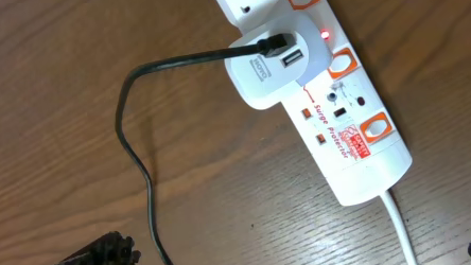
How far does the white adapter at (267,77) sit to either side of the jaws?
Left by 1.4cm.
Estimate how much forward motion is left before the fingertips draw level with the white adapter at (267,77).
14.6cm.
